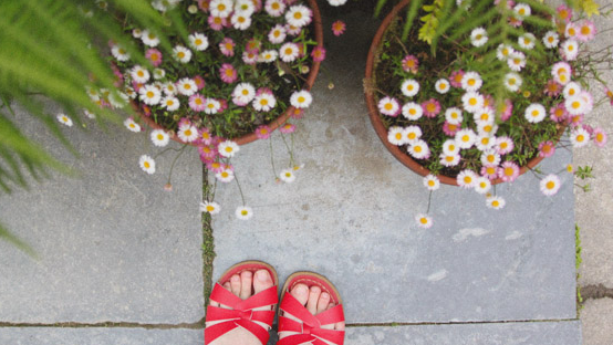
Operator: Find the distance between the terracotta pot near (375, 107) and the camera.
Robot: Around 0.901 m.
